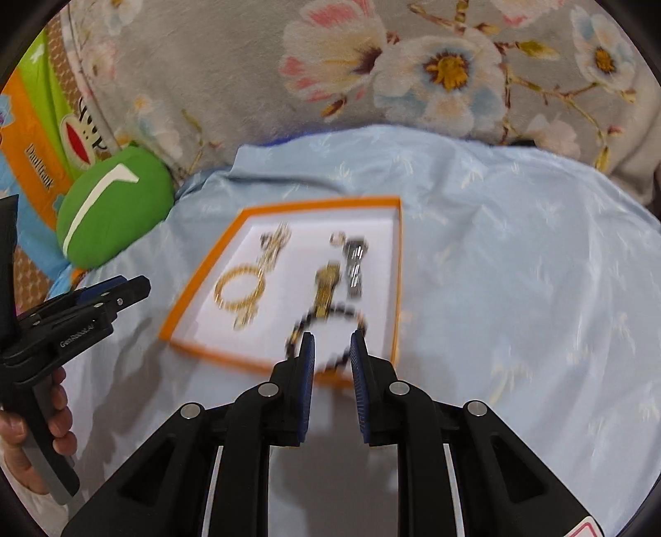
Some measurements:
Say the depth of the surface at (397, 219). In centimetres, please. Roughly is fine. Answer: Around 28 centimetres
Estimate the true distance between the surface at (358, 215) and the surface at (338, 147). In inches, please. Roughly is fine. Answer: Around 6 inches
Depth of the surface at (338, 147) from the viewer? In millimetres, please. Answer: Around 361 millimetres
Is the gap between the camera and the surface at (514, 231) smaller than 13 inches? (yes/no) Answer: Yes
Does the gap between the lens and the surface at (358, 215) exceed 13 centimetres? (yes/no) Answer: Yes
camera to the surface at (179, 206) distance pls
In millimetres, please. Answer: Around 444 millimetres
